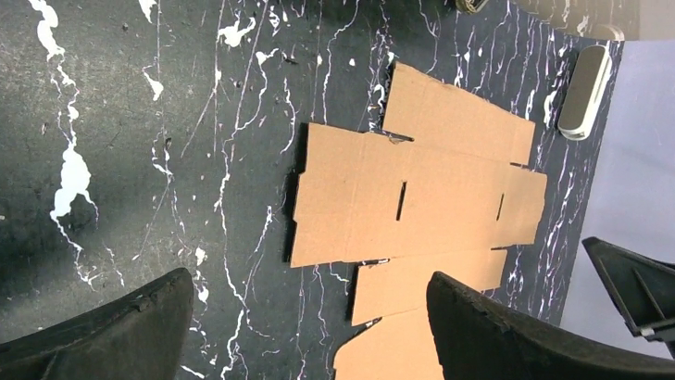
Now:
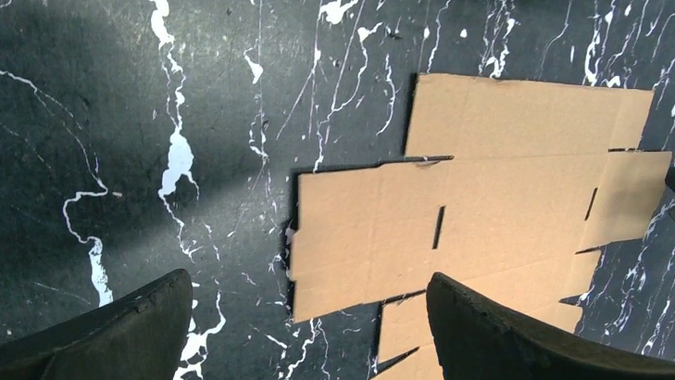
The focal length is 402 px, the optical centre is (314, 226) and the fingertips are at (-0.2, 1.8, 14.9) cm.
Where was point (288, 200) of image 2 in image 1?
[196, 219]
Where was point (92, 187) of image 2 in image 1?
out of view
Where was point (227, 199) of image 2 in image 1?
[130, 220]
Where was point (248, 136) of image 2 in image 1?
[151, 154]
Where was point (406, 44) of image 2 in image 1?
[302, 69]
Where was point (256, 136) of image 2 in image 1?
[159, 154]
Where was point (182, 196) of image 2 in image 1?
[79, 217]
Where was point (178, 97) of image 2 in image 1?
[71, 112]
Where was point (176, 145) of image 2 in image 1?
[70, 163]
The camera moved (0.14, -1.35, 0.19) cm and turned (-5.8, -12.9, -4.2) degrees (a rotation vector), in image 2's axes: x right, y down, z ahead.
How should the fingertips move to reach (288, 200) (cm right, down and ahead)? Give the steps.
In image 1: (196, 219)
Lens distortion: small
Corrected for the turn = (196, 219) rotated by (5.8, 12.9, 4.2) degrees = (291, 174)
Disparity in y = 174 - 200 = -26 px
Pixels from centre = 174 - 226 = -52 px
Depth = (focal length × move down - pixels from centre × move ahead) / disparity = (402 × (-1.35) - (-52) × 0.19) / (-26) = (-542.7 - (-9.88)) / (-26) = -532.82 / (-26) = 20.5 cm
Right of the camera = (x - centre x) × depth / focal length = (288 - 314) × 20.5 / 402 = -1.3 cm
Down from the camera = (y - centre y) × depth / focal length = (200 - 226) × 20.5 / 402 = -1.3 cm
From the fingertips = (right, down, depth) - fingertips = (-1.3, -1.3, 20.5) - (-0.2, 1.8, 14.9) = (-1.1, -3.1, 5.6) cm
Between the fingers? no
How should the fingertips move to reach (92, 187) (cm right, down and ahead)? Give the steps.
In image 1: out of view, so can't triangulate
Estimated depth ≈ 16.1 cm
Right of the camera = (x - centre x) × depth / focal length = (92 - 314) × 16.1 / 402 = -8.9 cm
Down from the camera = (y - centre y) × depth / focal length = (187 - 226) × 16.1 / 402 = -1.6 cm
From the fingertips = (right, down, depth) - fingertips = (-8.9, -1.6, 16.1) - (-0.2, 1.8, 14.9) = (-8.7, -3.4, 1.2) cm
Between the fingers? no
